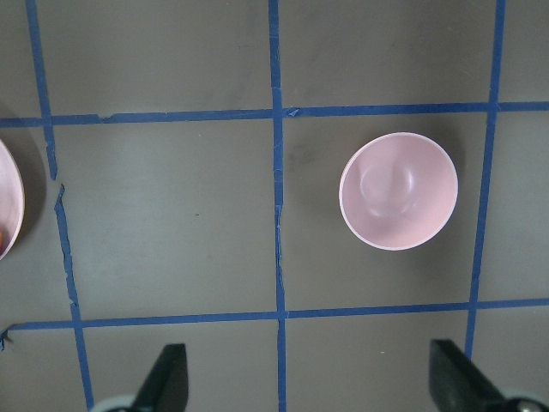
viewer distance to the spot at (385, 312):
48 cm
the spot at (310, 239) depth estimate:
46 cm
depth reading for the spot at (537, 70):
42 cm
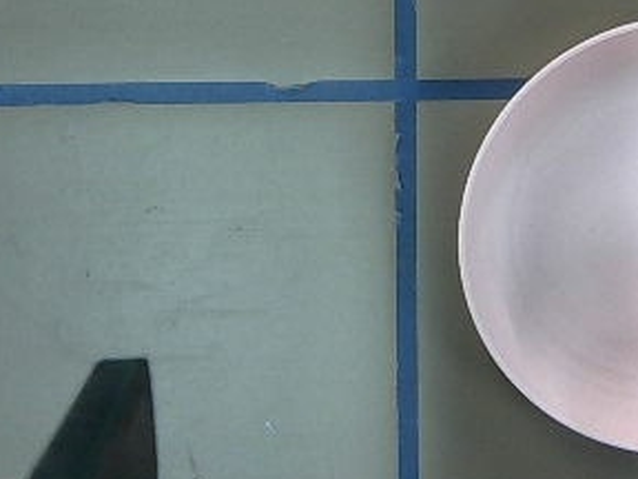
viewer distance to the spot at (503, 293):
47 cm
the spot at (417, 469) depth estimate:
51 cm
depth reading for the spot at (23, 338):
51 cm
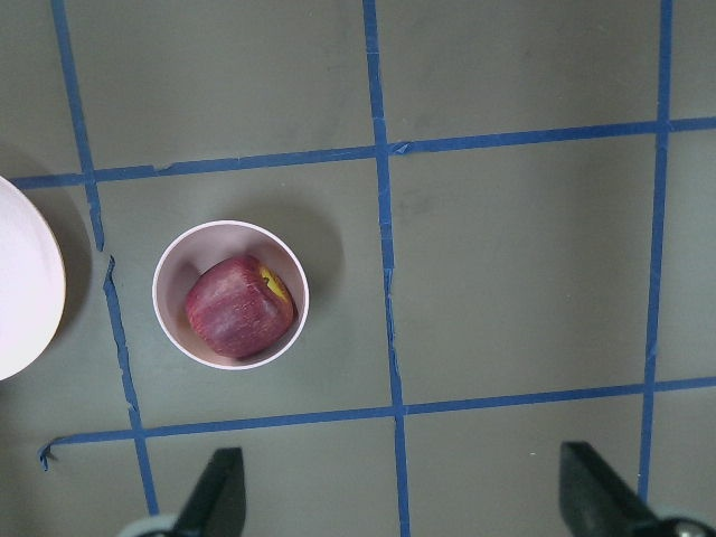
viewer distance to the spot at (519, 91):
42 cm
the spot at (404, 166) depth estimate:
43 cm
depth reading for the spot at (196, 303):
39 cm
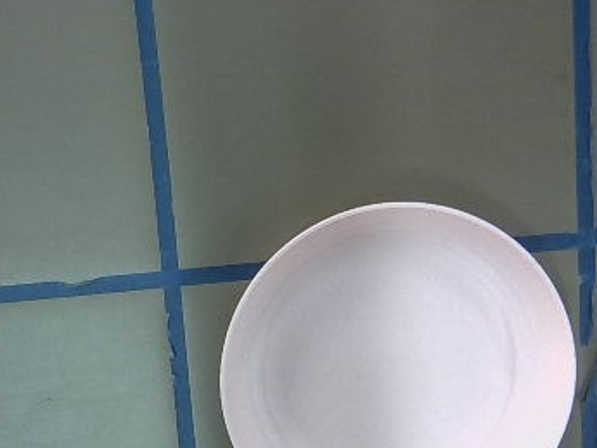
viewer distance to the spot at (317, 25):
46 cm
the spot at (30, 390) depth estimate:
45 cm
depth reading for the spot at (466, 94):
47 cm
